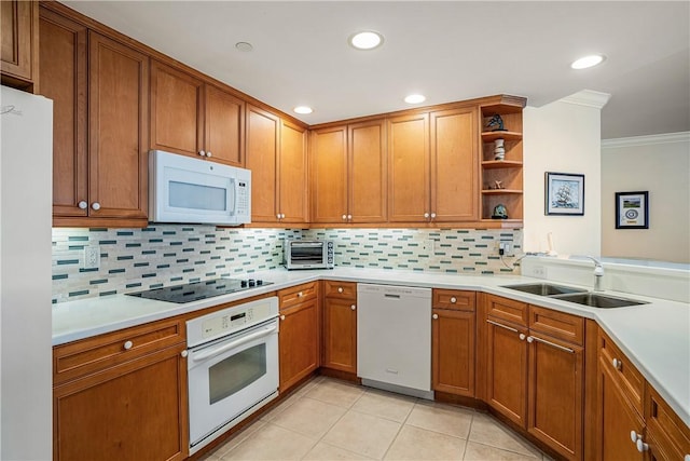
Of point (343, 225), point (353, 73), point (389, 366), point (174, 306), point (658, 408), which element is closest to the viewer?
point (658, 408)

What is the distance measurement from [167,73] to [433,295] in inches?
89.2

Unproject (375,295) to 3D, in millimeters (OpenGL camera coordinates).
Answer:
(241, -507, -2705)

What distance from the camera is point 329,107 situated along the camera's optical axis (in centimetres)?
286

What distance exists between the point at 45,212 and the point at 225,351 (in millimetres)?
1177

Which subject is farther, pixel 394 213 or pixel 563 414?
pixel 394 213

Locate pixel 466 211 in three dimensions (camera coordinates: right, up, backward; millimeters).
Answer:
(963, 154, -2740)

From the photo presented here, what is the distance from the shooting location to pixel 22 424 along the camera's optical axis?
1.09 m

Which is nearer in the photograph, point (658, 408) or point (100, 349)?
point (658, 408)

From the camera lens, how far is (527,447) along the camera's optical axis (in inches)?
80.9

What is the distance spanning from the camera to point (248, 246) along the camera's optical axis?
3.04 m

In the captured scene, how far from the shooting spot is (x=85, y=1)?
1.53 m

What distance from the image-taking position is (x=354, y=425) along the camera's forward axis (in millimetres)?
2264

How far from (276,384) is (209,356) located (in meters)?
0.72

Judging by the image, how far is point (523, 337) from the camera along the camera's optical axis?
6.82 feet

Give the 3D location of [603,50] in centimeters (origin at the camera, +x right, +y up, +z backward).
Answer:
(143, 100, -192)

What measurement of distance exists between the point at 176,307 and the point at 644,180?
551cm

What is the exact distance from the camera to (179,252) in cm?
242

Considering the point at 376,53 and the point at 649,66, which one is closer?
the point at 376,53

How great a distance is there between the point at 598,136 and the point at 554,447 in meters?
2.69

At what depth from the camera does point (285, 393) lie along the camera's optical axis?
2.63m

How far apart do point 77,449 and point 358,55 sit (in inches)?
89.6

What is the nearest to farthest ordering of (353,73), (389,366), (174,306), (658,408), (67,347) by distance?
(658,408), (67,347), (174,306), (353,73), (389,366)
